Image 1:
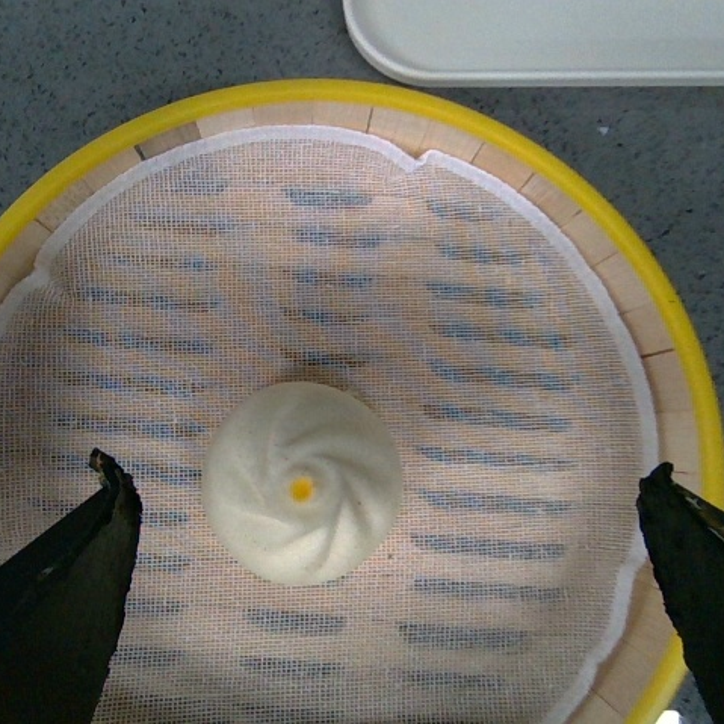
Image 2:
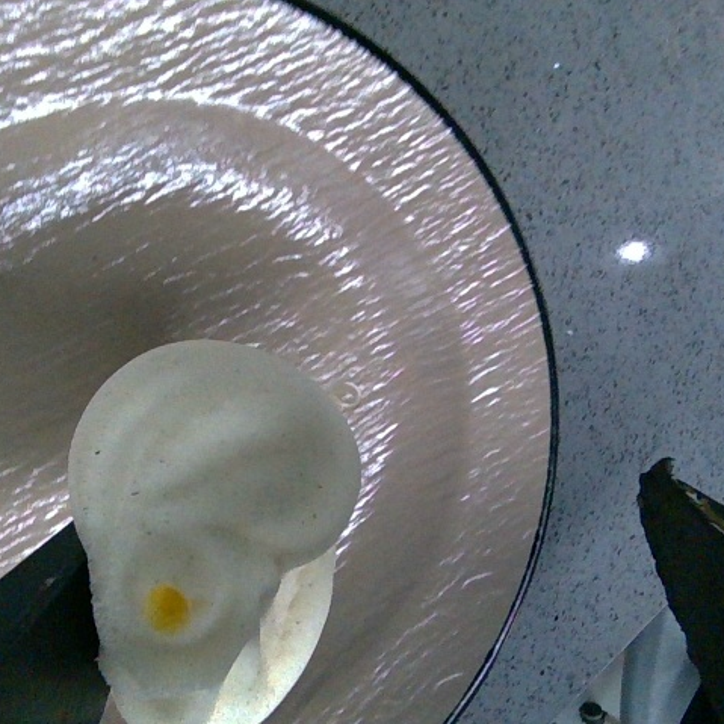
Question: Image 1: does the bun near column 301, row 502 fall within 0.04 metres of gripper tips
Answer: no

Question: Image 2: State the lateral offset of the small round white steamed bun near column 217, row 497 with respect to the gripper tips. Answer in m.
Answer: left 0.024 metres

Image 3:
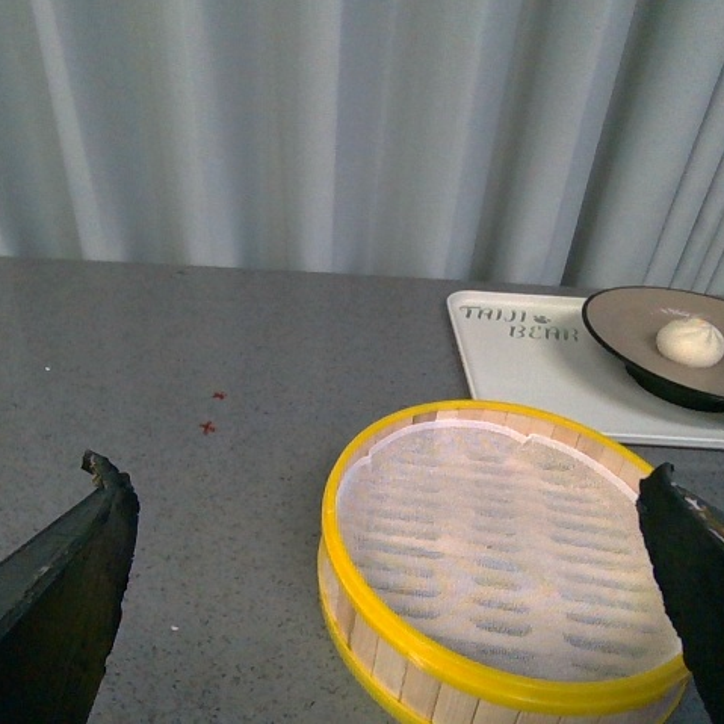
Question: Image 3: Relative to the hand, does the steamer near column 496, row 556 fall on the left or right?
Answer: right

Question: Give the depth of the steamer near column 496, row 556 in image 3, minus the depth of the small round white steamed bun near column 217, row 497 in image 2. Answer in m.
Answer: 0.294 metres

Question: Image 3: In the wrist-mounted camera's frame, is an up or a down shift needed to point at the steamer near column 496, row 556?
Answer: down

